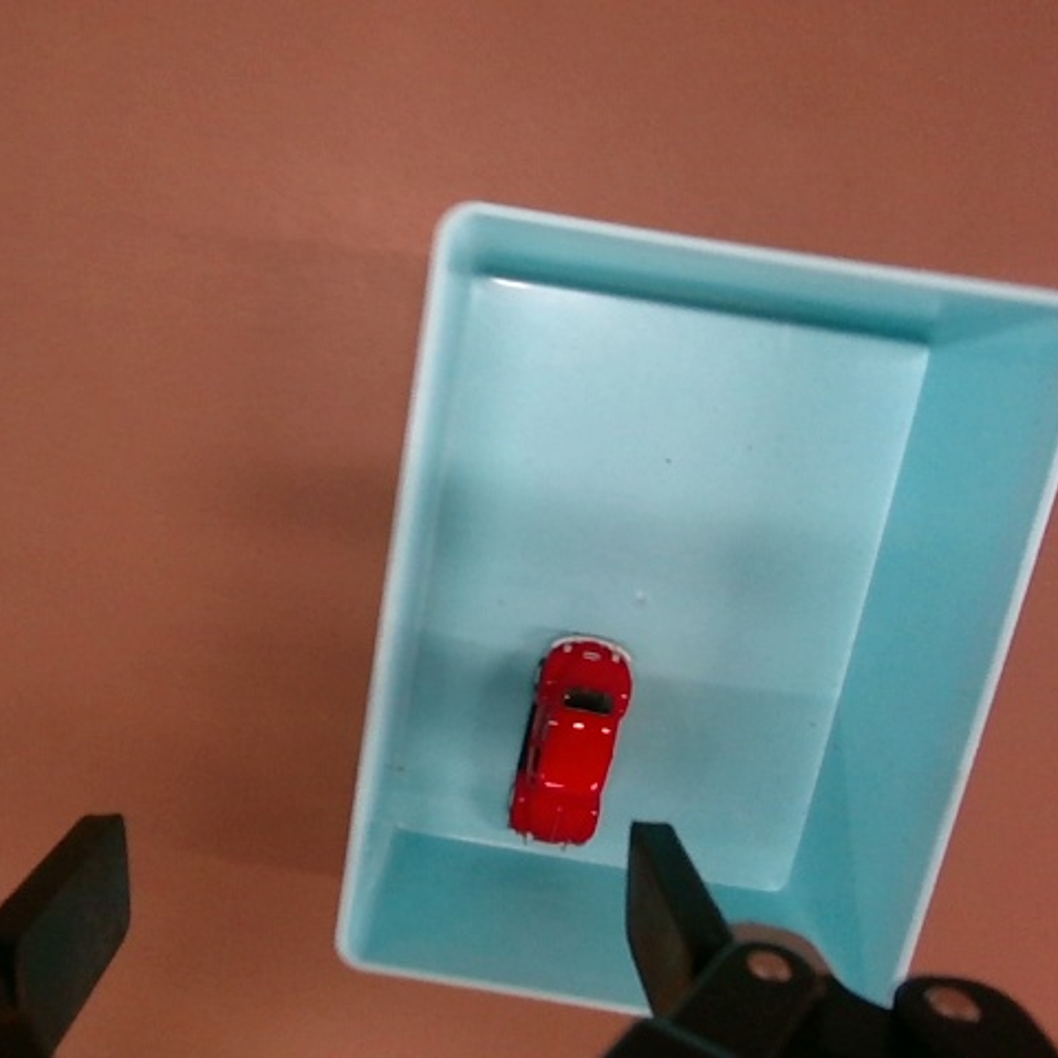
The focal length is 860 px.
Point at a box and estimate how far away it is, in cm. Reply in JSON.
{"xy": [966, 571], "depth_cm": 35.3}
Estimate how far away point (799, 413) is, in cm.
41.0
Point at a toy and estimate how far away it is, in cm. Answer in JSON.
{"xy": [571, 741], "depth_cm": 40.8}
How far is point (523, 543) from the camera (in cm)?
43.0
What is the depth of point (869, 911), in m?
0.385
